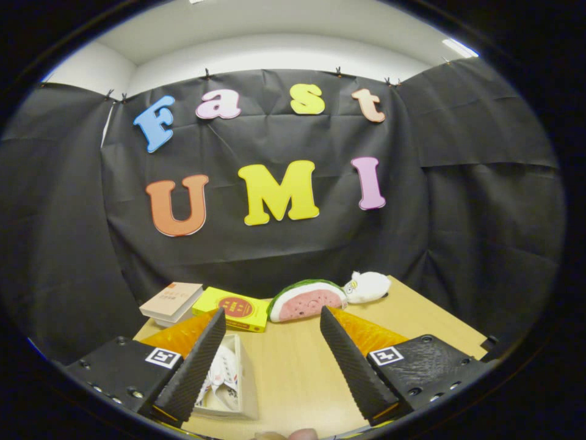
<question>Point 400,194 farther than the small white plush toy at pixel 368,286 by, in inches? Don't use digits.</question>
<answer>twelve inches</answer>
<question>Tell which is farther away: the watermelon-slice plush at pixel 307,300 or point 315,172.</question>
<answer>point 315,172</answer>
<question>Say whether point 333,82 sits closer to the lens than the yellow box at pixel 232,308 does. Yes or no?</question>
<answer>no</answer>
